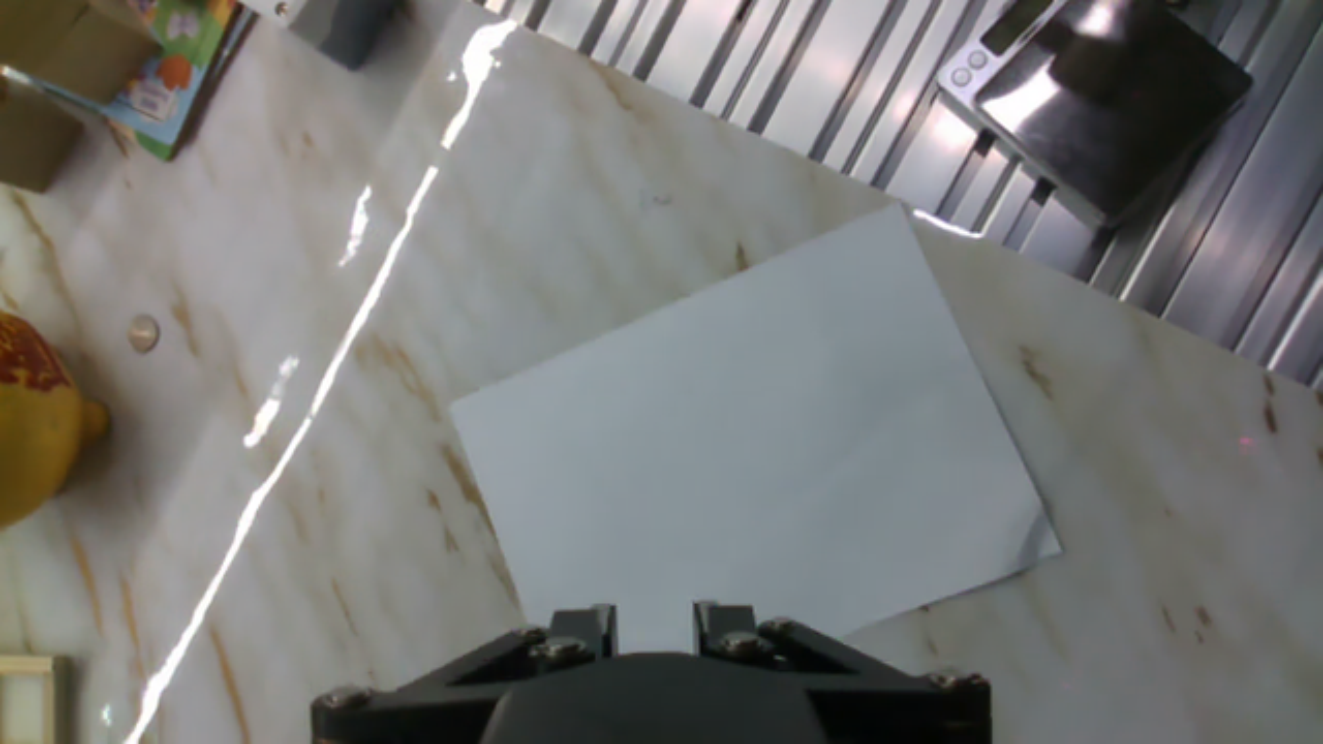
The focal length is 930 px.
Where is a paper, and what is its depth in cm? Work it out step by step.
Position in the image: (755, 455)
Endpoints: (517, 584), (981, 376)
Size in pixels = √((981 - 517)² + (584 - 376)²) = 508 px
Physical size ≈ 29.6 cm
Distance from the camera = focal length · physical size / size in pixels = 930 · 29.6 / 508 = 54.2 cm
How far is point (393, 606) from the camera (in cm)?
58.2
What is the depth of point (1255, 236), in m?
0.493
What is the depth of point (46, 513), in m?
0.642
